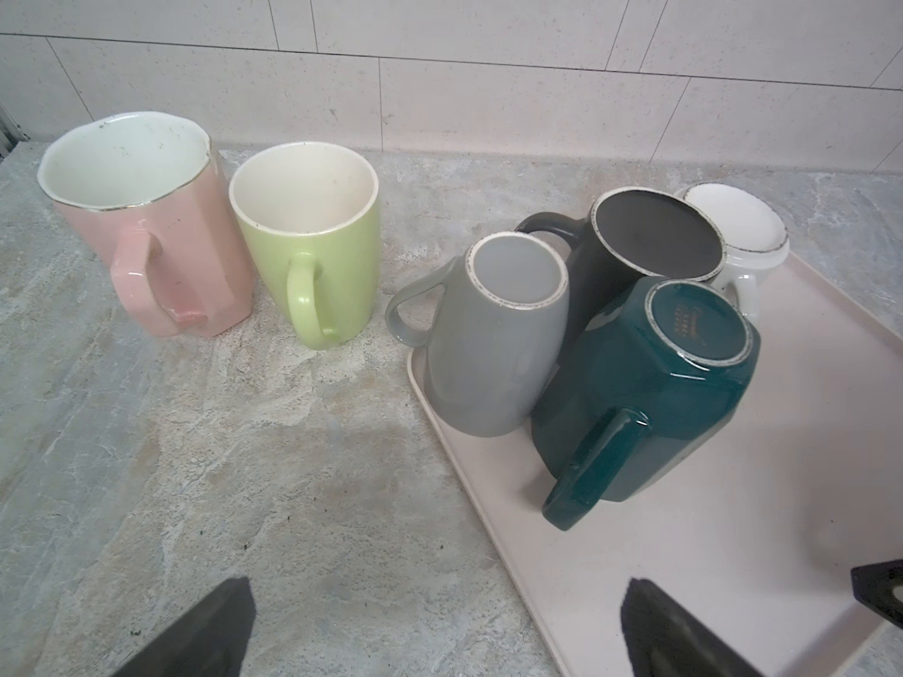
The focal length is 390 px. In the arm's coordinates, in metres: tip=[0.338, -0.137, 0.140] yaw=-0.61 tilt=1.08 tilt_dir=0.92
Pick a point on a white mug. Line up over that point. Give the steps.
White mug: pixel (753, 230)
Where the gripper would land: (413, 639)
Offset right in the picture ~ 0.219 m
Offset up in the picture ~ 0.210 m
Picture right, in the arm's axes = (cos(yaw), sin(yaw)) = (cos(-0.61), sin(-0.61)) = (0.820, -0.573)
Picture up, in the arm's axes = (-sin(yaw), cos(yaw)) = (0.573, 0.820)
Move = offset right * picture right + offset up * picture up = 0.219 * (0.820, -0.573) + 0.210 * (0.573, 0.820) = (0.300, 0.047) m
Goal = tip + move = (0.338, -0.137) + (0.300, 0.047) = (0.638, -0.090) m
Distance to move = sqrt(0.300**2 + 0.047**2) = 0.304 m
Lined up already (within 0.02 m)? 0.304 >= 0.02, so no
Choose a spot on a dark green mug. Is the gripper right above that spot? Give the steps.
Dark green mug: pixel (648, 386)
Where the gripper would land: (413, 639)
Offset right in the picture ~ 0.097 m
Offset up in the picture ~ 0.081 m
Picture right, in the arm's axes = (cos(yaw), sin(yaw)) = (cos(-0.61), sin(-0.61)) = (0.820, -0.573)
Picture up, in the arm's axes = (-sin(yaw), cos(yaw)) = (0.573, 0.820)
Move = offset right * picture right + offset up * picture up = 0.097 * (0.820, -0.573) + 0.081 * (0.573, 0.820) = (0.126, 0.011) m
Goal = tip + move = (0.338, -0.137) + (0.126, 0.011) = (0.464, -0.126) m
Distance to move = sqrt(0.126**2 + 0.011**2) = 0.126 m
Lined up (within 0.02 m)? 0.126 >= 0.02, so no
